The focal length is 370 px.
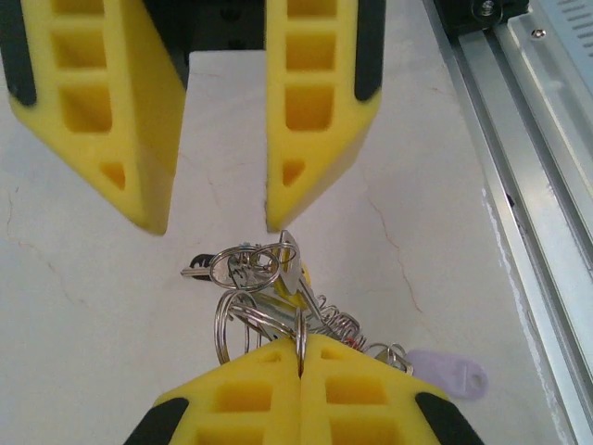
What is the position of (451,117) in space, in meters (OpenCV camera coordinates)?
(0.126, -0.086, 0.296)

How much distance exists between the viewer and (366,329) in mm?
245

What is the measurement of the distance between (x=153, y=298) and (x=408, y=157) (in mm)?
239

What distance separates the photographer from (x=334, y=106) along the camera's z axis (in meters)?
0.078

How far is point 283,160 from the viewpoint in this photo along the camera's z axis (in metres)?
0.079

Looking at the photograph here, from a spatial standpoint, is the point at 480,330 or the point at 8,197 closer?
the point at 480,330

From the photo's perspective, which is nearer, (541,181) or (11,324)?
(541,181)

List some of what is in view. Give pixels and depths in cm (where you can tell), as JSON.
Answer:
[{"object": "table", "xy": [93, 306], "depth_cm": 31.6}, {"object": "keys", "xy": [264, 278]}]

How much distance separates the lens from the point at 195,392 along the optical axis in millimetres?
66

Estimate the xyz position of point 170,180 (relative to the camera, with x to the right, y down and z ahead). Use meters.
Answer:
(-0.037, -0.012, 0.107)

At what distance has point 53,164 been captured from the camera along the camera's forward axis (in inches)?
16.38

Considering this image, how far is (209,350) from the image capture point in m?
0.269

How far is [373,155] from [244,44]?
191mm

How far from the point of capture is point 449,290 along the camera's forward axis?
0.241 meters

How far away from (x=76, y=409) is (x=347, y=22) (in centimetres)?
33.0

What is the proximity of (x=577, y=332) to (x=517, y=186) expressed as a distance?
0.102m

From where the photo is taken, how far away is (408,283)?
0.820 feet

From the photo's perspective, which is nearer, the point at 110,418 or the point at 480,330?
the point at 480,330
